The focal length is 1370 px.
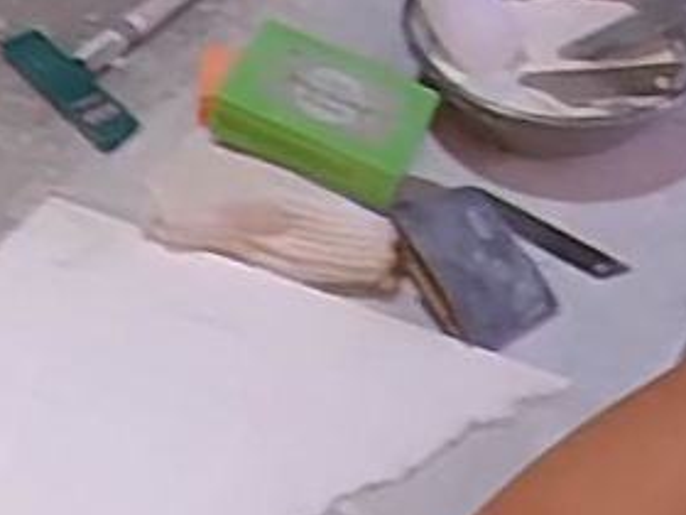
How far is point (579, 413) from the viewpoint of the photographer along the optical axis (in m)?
0.597

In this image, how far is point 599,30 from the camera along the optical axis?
2.449 feet

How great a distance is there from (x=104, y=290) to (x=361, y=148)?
133mm

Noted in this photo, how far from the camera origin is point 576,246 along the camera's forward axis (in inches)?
26.39

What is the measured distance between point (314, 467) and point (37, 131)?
0.275 metres

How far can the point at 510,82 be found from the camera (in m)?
0.732

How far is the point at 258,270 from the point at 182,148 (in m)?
0.071

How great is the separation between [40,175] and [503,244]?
24.2 cm

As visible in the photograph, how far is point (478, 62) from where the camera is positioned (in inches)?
29.03

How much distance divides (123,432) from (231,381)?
5.1cm

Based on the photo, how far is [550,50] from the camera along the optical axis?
0.755m

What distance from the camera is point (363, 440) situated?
1.898ft

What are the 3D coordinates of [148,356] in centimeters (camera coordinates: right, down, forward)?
(-8.3, 4.2, 60.0)

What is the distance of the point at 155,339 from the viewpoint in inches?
23.99

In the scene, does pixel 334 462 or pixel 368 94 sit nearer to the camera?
pixel 334 462

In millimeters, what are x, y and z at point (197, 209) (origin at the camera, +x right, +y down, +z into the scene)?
(-67, -22, 638)

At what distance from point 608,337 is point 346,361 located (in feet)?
0.406

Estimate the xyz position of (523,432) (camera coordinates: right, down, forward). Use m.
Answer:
(0.077, 0.074, 0.584)

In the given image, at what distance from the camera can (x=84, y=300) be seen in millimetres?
623
